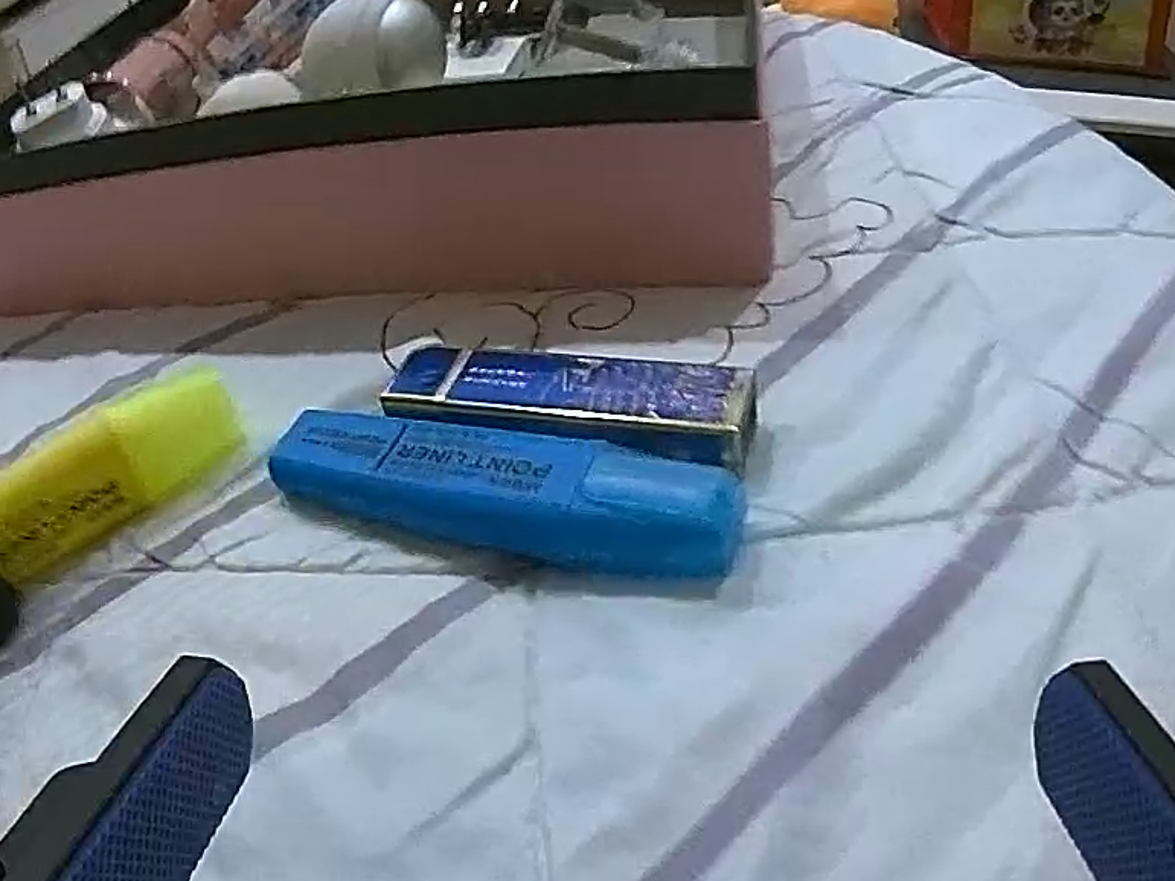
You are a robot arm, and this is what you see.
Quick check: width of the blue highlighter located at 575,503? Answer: 24 millimeters.
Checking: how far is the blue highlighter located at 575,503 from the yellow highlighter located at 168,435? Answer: 99 millimeters.
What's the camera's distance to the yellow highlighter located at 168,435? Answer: 195 millimeters.
